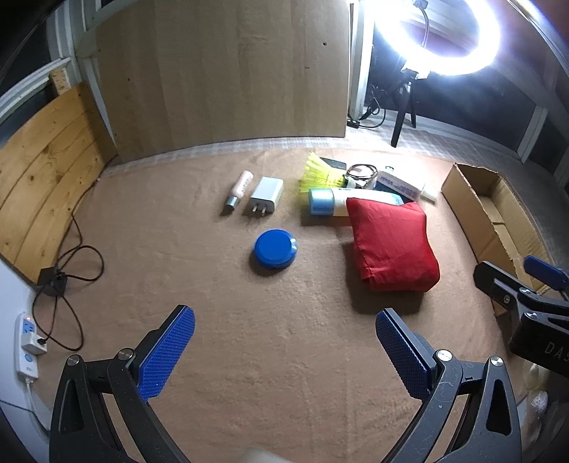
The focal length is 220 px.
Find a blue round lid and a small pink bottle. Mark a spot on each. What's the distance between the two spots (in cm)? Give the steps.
Blue round lid: at (275, 249), depth ≈ 25.1 cm
Small pink bottle: at (239, 191), depth ≈ 30.3 cm
Gap in the image plane ≈ 9.8 cm
Depth gap = 30.3 - 25.1 = 5.2 cm
Distance = sqrt(gap in the image plane^2 + depth gap^2) = sqrt(9.8^2 + 5.2^2) = 11.1 cm
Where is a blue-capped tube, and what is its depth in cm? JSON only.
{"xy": [338, 203], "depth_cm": 27.4}
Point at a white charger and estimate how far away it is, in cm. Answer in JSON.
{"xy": [266, 196], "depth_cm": 28.7}
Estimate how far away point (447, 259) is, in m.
0.249
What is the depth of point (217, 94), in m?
0.347
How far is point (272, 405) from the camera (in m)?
0.167
